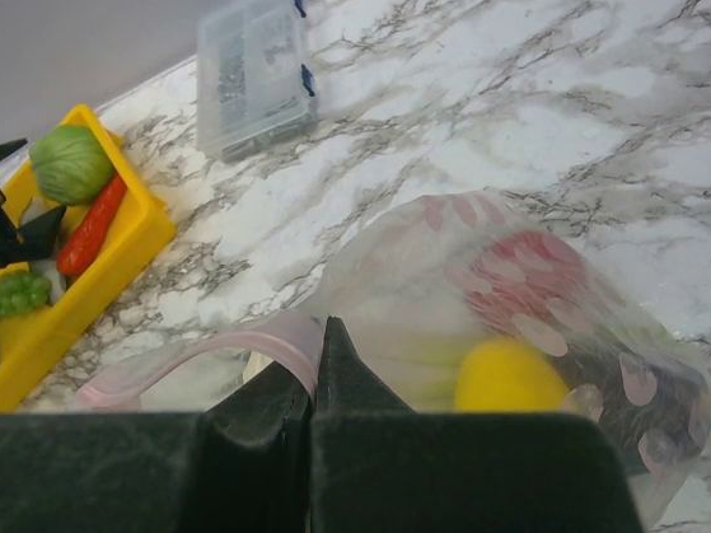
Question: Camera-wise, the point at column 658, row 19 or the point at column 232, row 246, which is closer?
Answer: the point at column 658, row 19

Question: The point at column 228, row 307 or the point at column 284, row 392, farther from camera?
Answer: the point at column 228, row 307

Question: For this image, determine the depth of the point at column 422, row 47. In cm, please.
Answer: ~51.7 centimetres

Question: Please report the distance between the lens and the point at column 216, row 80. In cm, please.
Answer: ~57.2 centimetres

